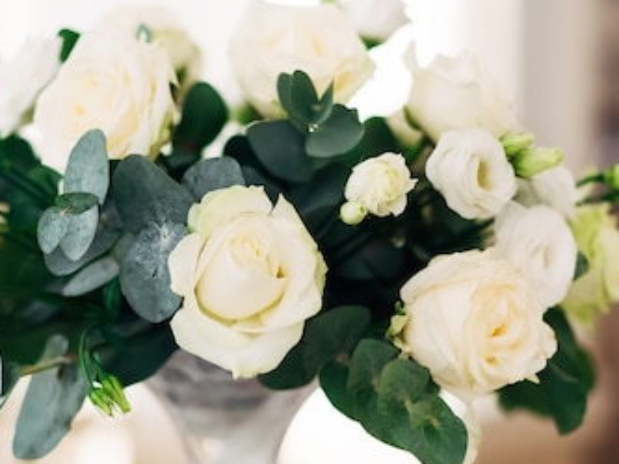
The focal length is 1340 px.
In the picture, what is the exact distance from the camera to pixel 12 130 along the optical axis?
3.00 ft

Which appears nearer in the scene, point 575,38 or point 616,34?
point 575,38

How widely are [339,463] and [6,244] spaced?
150 centimetres

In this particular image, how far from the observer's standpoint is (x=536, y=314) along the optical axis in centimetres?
80

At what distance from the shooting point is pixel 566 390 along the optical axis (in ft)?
3.10

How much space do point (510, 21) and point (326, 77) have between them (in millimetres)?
1757

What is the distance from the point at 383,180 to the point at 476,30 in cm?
176

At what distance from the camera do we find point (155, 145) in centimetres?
83

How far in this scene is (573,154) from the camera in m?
2.78

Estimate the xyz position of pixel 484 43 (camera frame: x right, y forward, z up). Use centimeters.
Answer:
(32, 251, 35)

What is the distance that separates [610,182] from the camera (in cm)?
95

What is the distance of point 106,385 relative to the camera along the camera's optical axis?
2.58ft

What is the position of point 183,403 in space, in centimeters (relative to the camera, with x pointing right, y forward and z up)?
(-9, 92, -12)

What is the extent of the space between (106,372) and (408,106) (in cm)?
26

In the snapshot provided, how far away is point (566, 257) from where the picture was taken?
2.79 ft

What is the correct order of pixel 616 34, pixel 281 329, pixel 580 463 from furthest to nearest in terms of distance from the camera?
pixel 616 34 > pixel 580 463 > pixel 281 329

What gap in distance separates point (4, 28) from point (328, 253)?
209 cm

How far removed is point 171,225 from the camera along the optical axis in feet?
2.58

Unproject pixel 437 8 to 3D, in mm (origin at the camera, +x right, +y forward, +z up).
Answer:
(227, 2428, 398)

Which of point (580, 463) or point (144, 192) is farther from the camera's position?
point (580, 463)

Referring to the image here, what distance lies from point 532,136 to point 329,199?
0.14 metres

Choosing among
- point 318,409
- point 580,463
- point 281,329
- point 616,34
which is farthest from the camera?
point 616,34

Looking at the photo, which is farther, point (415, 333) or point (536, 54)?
point (536, 54)
